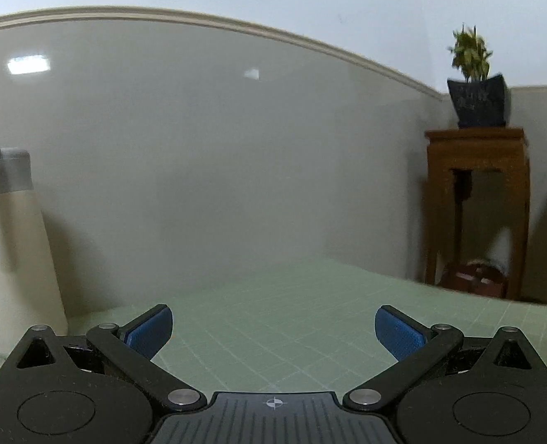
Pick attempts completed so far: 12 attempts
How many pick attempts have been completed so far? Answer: So far, 12 pick attempts have been completed.
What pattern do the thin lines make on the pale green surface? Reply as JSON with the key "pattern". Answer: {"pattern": "grid"}
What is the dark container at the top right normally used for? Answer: It is normally used for holding a growing plant.
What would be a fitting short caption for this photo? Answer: Gripper facing a mostly bare room
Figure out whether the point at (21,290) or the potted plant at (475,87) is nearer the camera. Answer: point at (21,290)
